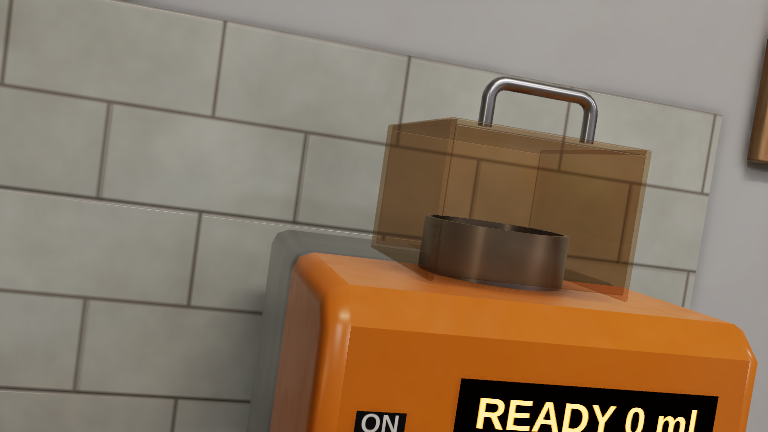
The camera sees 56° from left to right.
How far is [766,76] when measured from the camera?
2.956 ft

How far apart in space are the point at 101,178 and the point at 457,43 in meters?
0.409

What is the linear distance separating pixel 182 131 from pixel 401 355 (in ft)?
1.399

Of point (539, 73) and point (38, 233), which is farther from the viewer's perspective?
point (539, 73)

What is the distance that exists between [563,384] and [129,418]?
0.501 meters

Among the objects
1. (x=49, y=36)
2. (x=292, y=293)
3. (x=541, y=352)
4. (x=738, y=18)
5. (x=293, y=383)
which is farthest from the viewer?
(x=738, y=18)

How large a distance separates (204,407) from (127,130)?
302 millimetres

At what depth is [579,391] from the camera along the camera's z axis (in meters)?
0.443

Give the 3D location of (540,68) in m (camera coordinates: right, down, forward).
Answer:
(0.183, -0.172, 0.839)

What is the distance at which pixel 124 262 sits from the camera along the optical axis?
73.7cm

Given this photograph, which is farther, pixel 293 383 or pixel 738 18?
pixel 738 18

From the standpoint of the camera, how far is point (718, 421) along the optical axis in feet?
1.546

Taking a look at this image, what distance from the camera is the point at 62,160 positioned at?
2.342 ft

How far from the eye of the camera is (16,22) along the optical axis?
693 millimetres

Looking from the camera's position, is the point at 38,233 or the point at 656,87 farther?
the point at 656,87

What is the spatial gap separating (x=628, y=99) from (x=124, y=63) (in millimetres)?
571

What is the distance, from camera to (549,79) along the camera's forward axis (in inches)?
33.20

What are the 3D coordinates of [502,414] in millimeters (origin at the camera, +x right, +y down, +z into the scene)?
(71, 119, 431)

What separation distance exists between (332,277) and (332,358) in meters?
0.062

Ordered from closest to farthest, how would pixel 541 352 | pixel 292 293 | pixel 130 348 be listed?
pixel 541 352 < pixel 292 293 < pixel 130 348

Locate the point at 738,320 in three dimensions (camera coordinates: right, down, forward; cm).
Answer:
(46.3, 13.7, 94.0)

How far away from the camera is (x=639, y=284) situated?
88.9 cm

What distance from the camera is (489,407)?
0.428 meters
